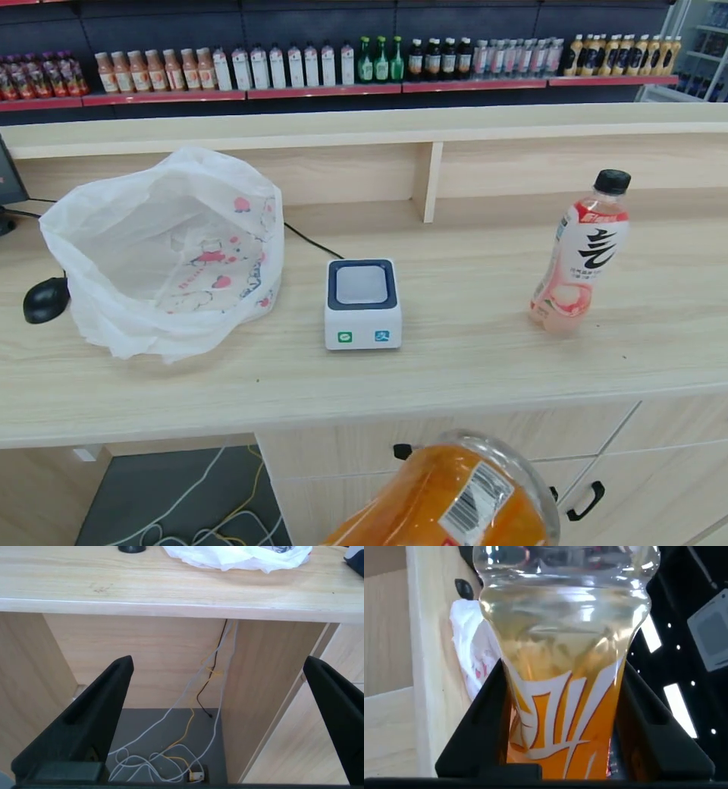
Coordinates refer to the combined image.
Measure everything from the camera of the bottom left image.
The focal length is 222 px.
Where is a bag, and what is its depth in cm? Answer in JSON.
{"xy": [238, 556], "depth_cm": 34.3}
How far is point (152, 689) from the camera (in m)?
1.161
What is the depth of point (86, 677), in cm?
107.6
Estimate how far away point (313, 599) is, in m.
0.325
